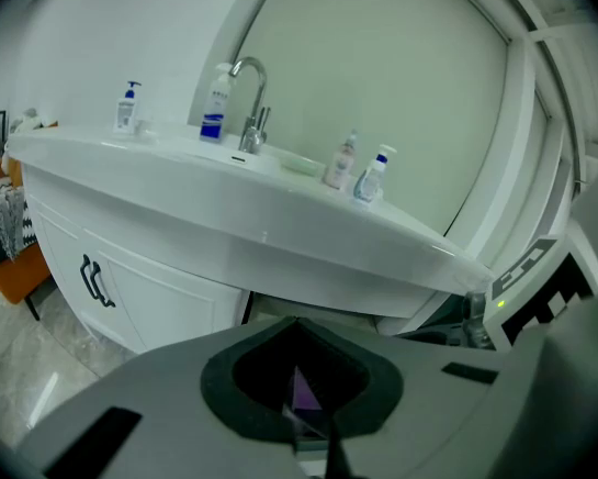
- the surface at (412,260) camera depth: 142 mm
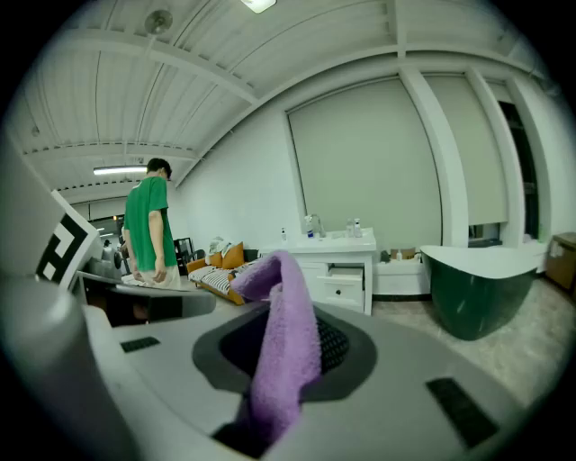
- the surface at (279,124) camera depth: 1503 mm
